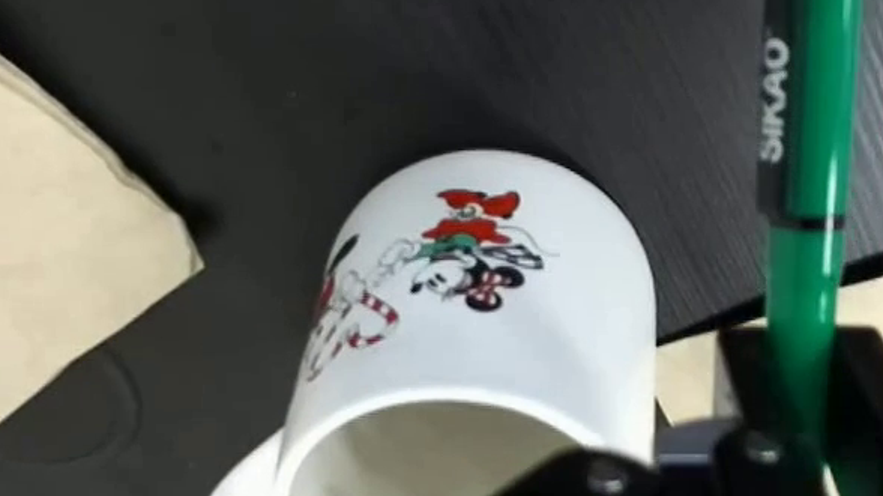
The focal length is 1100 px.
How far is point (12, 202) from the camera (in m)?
0.321
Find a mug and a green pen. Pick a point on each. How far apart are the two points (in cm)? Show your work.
Mug: at (476, 356), depth ≈ 24.0 cm
Green pen: at (810, 33), depth ≈ 14.4 cm
Difference across the image ≈ 7.3 cm
Depth difference = 24.0 − 14.4 = 9.6 cm
Straight-line distance = √(difference across the image² + depth difference²) = √(7.3² + 9.6²) = 12.1 cm
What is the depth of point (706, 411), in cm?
36.9
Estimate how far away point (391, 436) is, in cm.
29.9
